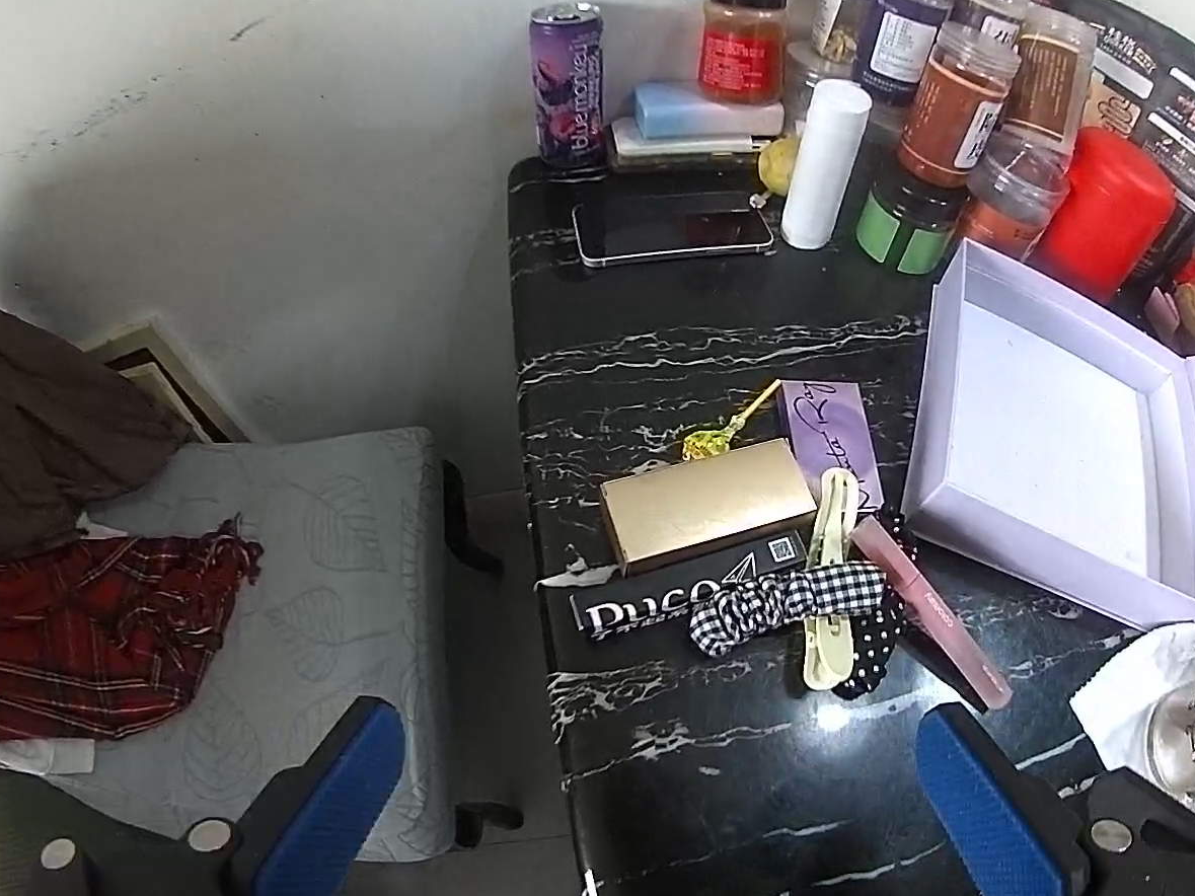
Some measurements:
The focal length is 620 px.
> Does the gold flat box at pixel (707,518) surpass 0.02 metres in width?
Yep.
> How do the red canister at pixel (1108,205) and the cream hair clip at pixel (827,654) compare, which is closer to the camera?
The cream hair clip.
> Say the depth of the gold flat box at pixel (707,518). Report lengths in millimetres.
Around 298 millimetres.
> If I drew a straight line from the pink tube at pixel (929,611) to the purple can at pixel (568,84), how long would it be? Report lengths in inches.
Around 17.3 inches.
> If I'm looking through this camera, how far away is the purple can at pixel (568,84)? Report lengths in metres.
Around 0.384 metres.
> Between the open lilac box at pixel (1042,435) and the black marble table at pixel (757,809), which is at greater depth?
The open lilac box.
